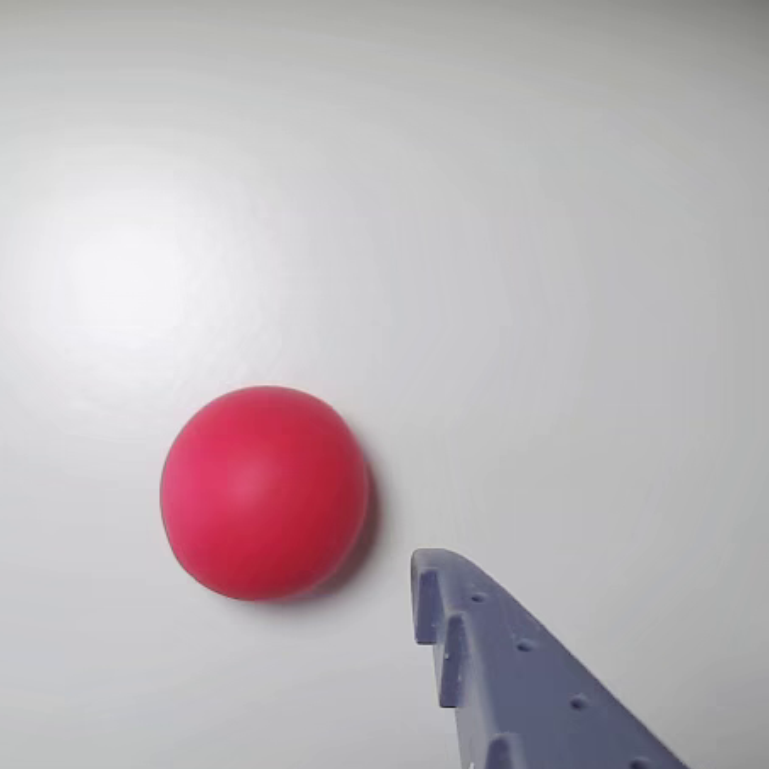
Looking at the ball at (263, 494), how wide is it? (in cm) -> about 5.8cm
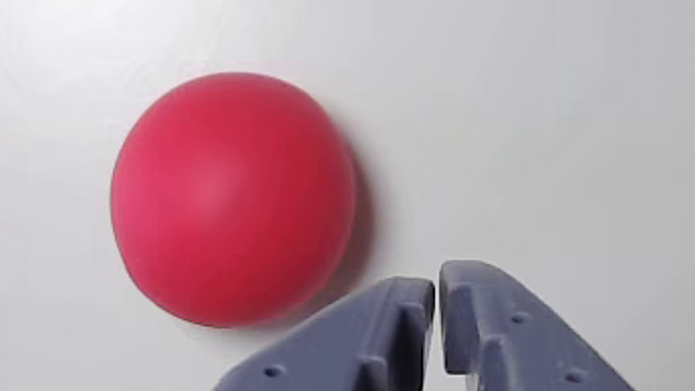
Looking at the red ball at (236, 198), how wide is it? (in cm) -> about 5.7cm
